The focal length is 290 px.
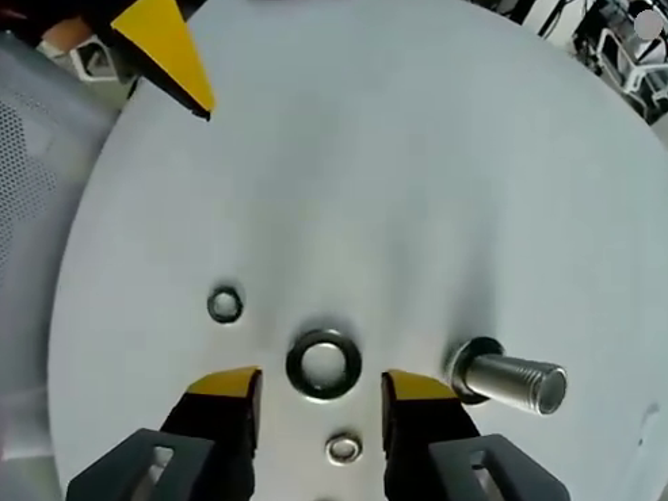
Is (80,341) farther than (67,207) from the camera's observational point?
No

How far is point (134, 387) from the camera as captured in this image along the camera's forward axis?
0.120 metres

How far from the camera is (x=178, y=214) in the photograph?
0.144 meters

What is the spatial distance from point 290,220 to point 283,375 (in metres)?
0.079

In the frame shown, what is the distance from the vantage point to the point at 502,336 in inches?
5.46

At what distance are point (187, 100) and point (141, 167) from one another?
0.369 ft

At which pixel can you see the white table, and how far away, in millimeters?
(435,121), 167 millimeters

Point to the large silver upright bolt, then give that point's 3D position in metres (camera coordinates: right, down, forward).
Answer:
[508, 381], at (0.068, 0.049, 0.087)

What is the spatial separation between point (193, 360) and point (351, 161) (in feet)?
0.451

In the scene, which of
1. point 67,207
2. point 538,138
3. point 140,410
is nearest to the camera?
point 140,410

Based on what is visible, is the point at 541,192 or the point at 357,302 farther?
the point at 541,192

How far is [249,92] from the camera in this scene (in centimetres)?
16.6

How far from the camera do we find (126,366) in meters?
0.123

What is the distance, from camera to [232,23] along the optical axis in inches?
7.36

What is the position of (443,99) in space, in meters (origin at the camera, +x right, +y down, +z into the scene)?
(0.079, -0.105, 0.173)

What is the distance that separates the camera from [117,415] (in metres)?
0.115

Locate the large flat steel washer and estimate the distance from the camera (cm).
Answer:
(323, 367), 13.1 cm

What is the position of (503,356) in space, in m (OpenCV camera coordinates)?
(0.076, 0.046, 0.105)

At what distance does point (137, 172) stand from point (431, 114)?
0.197 meters

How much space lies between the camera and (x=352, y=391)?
5.06 inches
